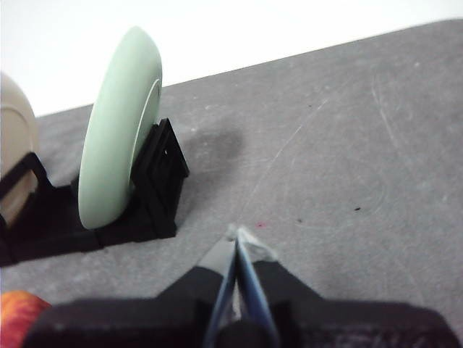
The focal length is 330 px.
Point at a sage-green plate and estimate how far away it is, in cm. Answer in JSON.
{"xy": [124, 112], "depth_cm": 24.9}
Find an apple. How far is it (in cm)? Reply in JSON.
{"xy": [22, 307], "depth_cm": 20.5}
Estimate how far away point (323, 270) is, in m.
0.252
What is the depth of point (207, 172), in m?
0.410
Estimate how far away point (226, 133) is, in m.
0.487
